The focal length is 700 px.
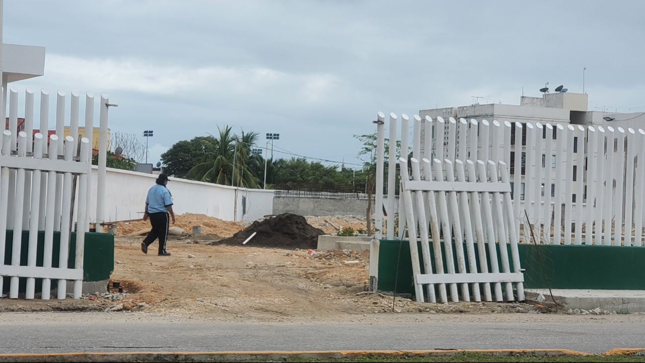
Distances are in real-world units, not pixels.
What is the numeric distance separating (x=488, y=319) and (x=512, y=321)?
0.30 meters

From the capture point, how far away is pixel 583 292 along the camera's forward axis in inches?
384

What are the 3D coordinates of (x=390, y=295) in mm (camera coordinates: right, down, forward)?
(895, 1514, 9320)

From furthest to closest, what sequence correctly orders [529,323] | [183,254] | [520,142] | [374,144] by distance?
[374,144] → [183,254] → [520,142] → [529,323]

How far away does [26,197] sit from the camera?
8.51 meters

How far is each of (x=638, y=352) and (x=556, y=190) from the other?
398 cm

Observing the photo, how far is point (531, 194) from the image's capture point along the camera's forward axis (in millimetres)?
9781

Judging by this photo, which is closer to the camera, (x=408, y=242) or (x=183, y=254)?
(x=408, y=242)

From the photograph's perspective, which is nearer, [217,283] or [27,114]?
[27,114]

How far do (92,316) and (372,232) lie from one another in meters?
12.8

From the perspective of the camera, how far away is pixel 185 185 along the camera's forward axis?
32531 mm

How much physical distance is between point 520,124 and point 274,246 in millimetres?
11136

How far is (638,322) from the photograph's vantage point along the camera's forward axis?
28.2 feet

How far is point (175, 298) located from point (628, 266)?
6427mm

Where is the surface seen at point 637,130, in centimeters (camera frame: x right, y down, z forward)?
(455, -74, 1014)

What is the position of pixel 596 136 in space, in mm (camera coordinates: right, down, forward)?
(3912, -646, 10055)

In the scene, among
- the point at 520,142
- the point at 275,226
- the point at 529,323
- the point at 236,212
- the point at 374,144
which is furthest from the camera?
the point at 236,212

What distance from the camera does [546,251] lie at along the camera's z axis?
9852 mm

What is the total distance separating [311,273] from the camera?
38.8 ft

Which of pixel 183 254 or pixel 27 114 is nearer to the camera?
pixel 27 114

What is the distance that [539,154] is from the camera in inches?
378

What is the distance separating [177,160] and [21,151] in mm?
68742

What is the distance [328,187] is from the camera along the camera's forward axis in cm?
4856
